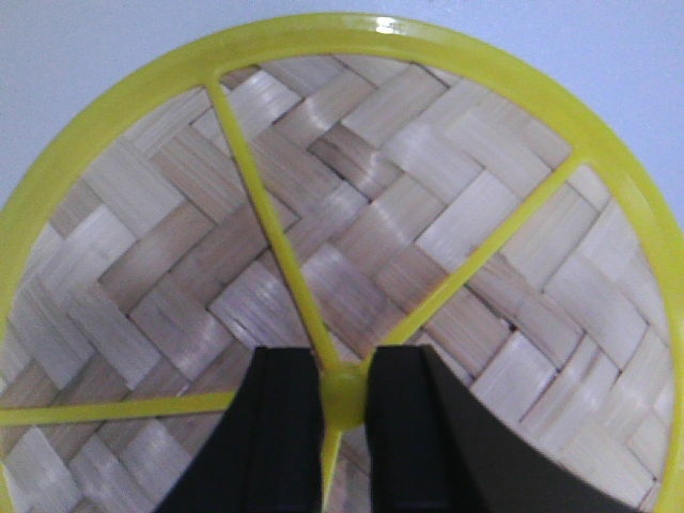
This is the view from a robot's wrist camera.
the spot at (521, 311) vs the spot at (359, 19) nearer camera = the spot at (521, 311)
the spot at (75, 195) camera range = 14.8 centimetres
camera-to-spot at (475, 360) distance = 13.8 centimetres
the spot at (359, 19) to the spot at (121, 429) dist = 13.5 centimetres
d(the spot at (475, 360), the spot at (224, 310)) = 6.7 centimetres
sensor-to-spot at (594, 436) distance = 14.1 centimetres
